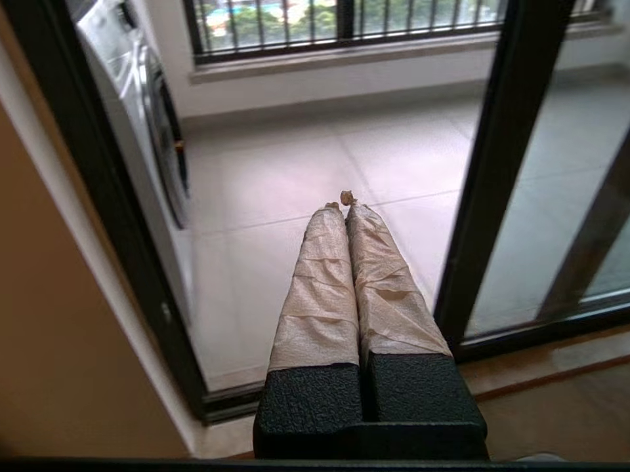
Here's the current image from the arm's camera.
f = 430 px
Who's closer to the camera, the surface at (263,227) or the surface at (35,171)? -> The surface at (35,171)
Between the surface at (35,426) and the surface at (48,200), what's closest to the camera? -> The surface at (48,200)
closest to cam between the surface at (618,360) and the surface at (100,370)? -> The surface at (100,370)
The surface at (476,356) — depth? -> 1.069 meters
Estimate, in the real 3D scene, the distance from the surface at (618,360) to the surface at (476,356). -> 0.376 meters
